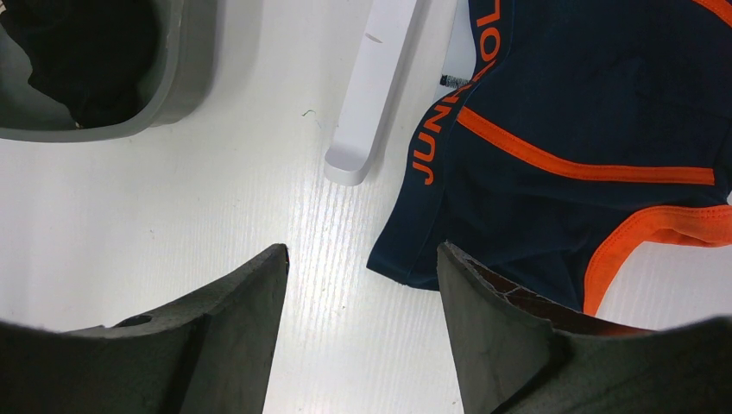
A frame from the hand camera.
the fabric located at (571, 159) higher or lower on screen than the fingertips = Higher.
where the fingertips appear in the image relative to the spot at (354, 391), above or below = Above.
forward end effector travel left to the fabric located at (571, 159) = 8 centimeters.
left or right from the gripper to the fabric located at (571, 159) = Right.
